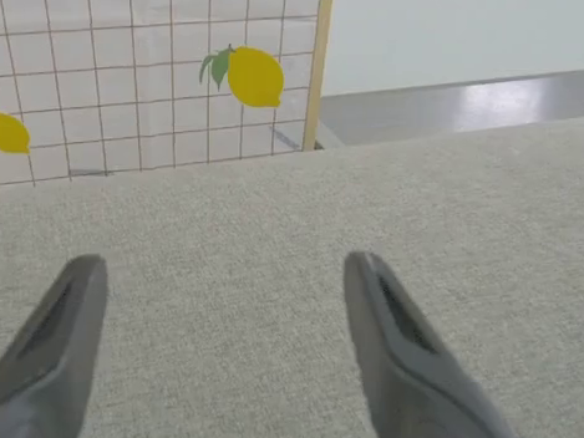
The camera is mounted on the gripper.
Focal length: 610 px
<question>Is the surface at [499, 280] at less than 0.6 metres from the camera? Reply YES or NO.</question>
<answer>YES</answer>
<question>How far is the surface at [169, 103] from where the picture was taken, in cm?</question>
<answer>82.7 centimetres</answer>
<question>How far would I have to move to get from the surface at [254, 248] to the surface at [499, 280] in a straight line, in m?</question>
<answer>0.100 metres</answer>
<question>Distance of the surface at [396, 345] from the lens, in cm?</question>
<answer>10.6 centimetres</answer>
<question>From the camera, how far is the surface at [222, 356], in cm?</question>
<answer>21.0 centimetres</answer>
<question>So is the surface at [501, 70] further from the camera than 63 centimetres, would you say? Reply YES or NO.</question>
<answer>YES</answer>
